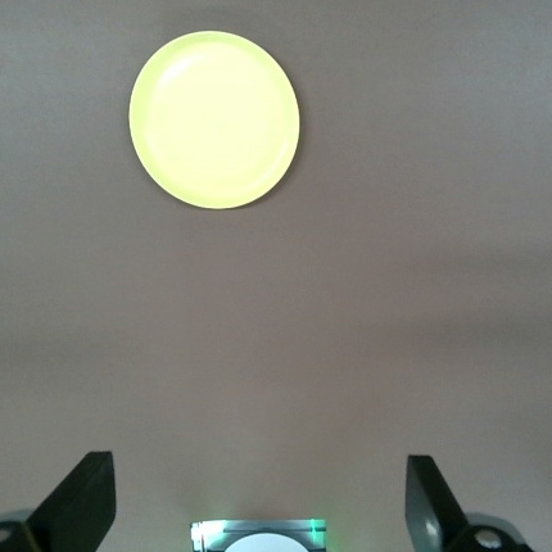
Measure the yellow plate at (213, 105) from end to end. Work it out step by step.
Real size ≈ 18.6 cm
Edge pixels: (214, 31), (214, 207)
Size in the image = 207 - 31 = 176 px
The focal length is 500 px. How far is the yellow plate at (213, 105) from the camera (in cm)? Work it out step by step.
Distance = focal length * real size / size in the image = 500 * 18.6 / 176 = 52.8 cm
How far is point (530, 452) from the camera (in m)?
0.691
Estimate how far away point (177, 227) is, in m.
0.592
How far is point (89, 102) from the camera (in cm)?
54.9
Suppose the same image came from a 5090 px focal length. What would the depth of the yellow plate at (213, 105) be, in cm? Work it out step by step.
Distance = focal length * real size / size in the image = 5090 * 18.6 / 176 = 537.9 cm
